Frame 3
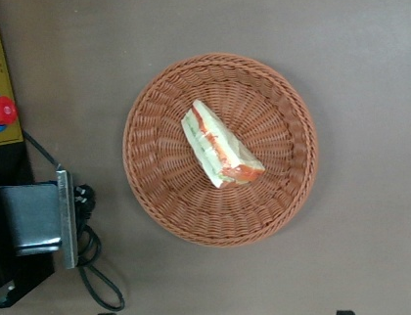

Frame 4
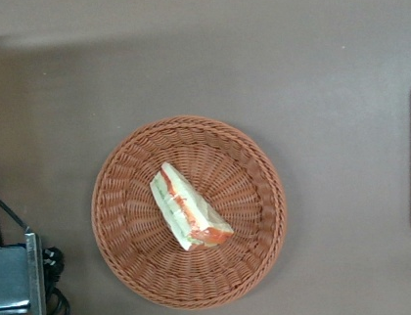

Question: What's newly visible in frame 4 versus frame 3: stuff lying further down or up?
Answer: up

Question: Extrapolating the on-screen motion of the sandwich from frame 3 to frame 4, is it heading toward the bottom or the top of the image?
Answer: the bottom

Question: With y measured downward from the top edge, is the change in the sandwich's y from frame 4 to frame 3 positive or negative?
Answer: negative

